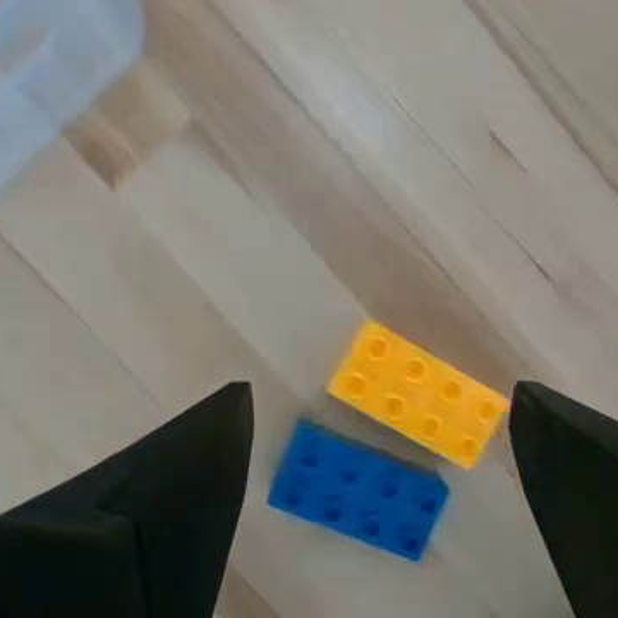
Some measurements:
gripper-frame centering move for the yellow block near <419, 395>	right by 24 mm and down by 48 mm
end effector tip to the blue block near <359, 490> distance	113 mm
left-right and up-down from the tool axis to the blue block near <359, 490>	right by 1 mm and down by 82 mm
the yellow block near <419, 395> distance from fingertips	105 mm
